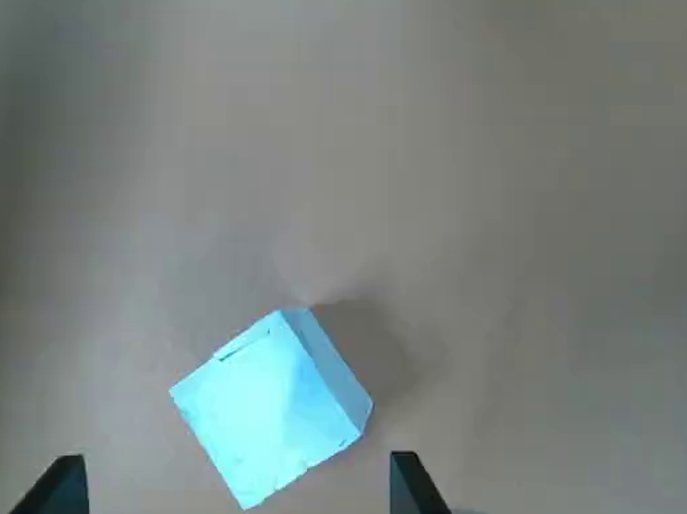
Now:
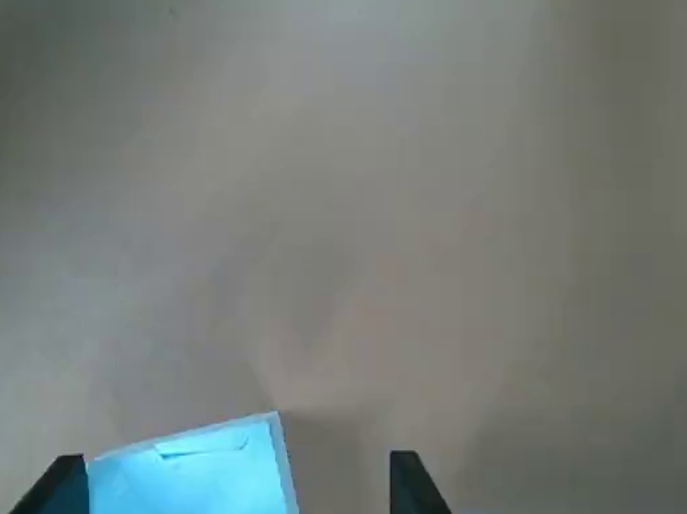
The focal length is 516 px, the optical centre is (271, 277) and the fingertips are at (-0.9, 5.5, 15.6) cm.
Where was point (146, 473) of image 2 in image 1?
[215, 374]
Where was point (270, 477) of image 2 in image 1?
[297, 353]
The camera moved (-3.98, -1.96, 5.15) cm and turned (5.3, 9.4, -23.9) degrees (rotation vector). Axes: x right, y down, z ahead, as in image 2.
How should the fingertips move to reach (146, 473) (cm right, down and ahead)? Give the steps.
Same point in image 1: (215, 374)
Lens distortion: small
Corrected for the turn = (215, 374) rotated by (-5.3, -9.4, 23.9) degrees = (80, 377)
Parallax in y = 377 - 473 = -96 px
Pixels from centre = 377 - 277 = 100 px
Depth = (focal length · move down - pixels from centre · move ahead) / parallax = (516 · (-1.96) - 100 · 5.15) / (-96) = (-1011.36 - 515) / (-96) = -1526.36 / (-96) = 15.9 cm
Right of the camera = (x - centre x) · depth / focal length = (146 - 271) · 15.9 / 516 = -3.9 cm
Down from the camera = (y - centre y) · depth / focal length = (473 - 277) · 15.9 / 516 = 6.0 cm
From the fingertips = (right, down, depth) - fingertips = (-3.9, 6.0, 15.9) - (-0.9, 5.5, 15.6) = (-3.0, 0.5, 0.3) cm
Would the fingertips close on that exact spot? maybe
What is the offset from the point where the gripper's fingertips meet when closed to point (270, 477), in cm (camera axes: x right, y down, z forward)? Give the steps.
Same point in image 1: (297, 353)
Lens distortion: small
Corrected for the turn = (297, 353) rotated by (-5.3, -9.4, 23.9) degrees = (170, 389)
Parallax in x = 170 - 270 = -100 px
Pixels from centre = 170 - 271 = -101 px
Depth = (focal length · move right - pixels from centre · move ahead) / parallax = (516 · (-3.98) - (-101) · 5.15) / (-100) = (-2053.68 - (-520.15)) / (-100) = -1533.53 / (-100) = 15.3 cm
Right of the camera = (x - centre x) · depth / focal length = (270 - 271) · 15.3 / 516 = 0.0 cm
Down from the camera = (y - centre y) · depth / focal length = (477 - 277) · 15.3 / 516 = 5.9 cm
From the fingertips = (right, down, depth) - fingertips = (0.0, 5.9, 15.3) - (-0.9, 5.5, 15.6) = (0.9, 0.4, -0.3) cm
Would the fingertips close on that exact spot? yes
